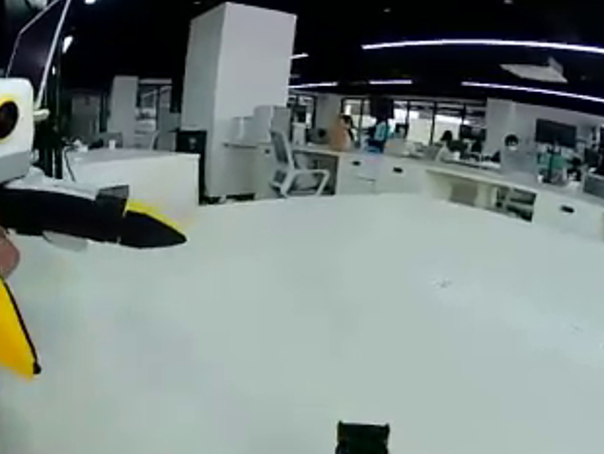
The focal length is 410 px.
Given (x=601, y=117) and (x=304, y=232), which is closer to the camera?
(x=304, y=232)

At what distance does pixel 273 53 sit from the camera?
493.9 cm

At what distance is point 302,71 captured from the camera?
6104 millimetres

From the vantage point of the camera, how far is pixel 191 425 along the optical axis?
0.168 m

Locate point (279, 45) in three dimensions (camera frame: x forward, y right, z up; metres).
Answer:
(4.961, -0.353, 2.363)

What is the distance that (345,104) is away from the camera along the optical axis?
5.528m

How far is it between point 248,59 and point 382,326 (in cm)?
505.8

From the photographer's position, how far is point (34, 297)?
30.4 cm

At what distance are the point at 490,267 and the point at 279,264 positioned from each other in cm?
23.5

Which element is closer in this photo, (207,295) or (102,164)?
(207,295)

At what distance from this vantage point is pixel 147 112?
5646 millimetres

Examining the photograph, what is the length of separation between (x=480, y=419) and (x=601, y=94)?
5959mm

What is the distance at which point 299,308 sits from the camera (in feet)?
0.990

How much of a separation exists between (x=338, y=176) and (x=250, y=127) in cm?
152.4

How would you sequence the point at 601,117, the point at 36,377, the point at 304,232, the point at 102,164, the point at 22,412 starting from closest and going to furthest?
1. the point at 22,412
2. the point at 36,377
3. the point at 304,232
4. the point at 102,164
5. the point at 601,117

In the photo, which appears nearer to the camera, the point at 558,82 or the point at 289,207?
the point at 289,207

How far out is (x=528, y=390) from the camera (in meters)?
0.195

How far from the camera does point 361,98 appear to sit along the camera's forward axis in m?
5.493

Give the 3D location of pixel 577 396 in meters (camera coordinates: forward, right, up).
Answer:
(0.184, 0.160, -0.095)

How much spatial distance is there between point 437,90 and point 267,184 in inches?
105.09

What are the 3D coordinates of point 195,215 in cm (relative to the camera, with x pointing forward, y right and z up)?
(62.3, -16.5, 2.2)

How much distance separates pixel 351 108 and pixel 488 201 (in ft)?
9.245

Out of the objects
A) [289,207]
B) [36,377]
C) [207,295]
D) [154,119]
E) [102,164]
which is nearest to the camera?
[36,377]
